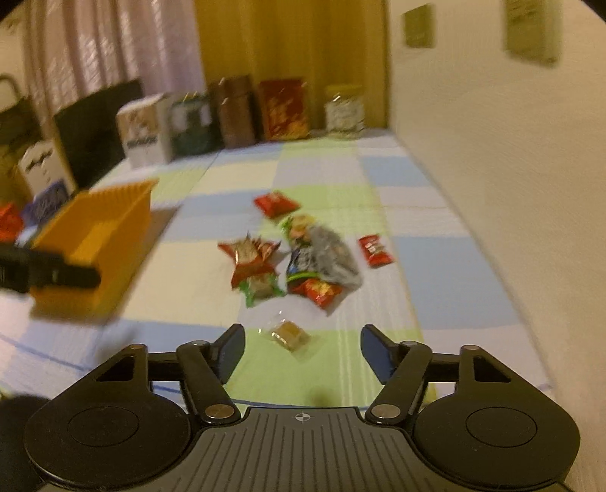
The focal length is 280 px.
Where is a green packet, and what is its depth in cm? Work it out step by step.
Position in the image: (257, 287)
Opposite edges: (244, 294), (277, 282)
Span in pixels = √((277 − 244)² + (294 − 282)²) = 35 px
Real span ≈ 3.7 cm
Depth = focal length × real span / span in pixels = 280 × 3.7 / 35 = 29.6 cm
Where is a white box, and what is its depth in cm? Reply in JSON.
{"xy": [144, 127], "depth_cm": 60.6}
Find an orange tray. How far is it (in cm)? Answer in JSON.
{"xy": [99, 229], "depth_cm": 45.4}
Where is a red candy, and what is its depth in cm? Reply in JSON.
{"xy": [375, 253], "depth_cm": 31.7}
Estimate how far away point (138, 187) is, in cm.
44.0
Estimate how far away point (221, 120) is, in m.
0.649
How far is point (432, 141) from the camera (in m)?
0.449
